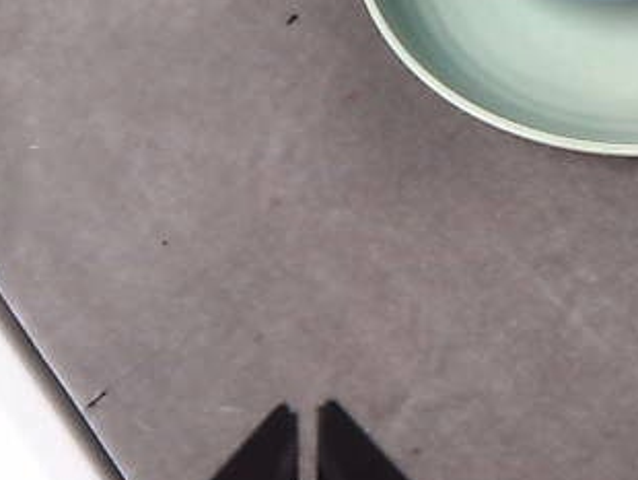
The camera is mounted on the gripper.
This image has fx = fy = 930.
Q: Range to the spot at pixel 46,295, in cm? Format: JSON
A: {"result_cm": 34.9}
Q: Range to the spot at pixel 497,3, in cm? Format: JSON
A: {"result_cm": 32.9}
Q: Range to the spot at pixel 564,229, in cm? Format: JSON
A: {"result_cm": 30.1}
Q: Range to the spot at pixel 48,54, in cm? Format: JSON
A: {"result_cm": 38.4}
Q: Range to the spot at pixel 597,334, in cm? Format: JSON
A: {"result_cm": 28.7}
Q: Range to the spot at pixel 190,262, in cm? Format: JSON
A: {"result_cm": 33.6}
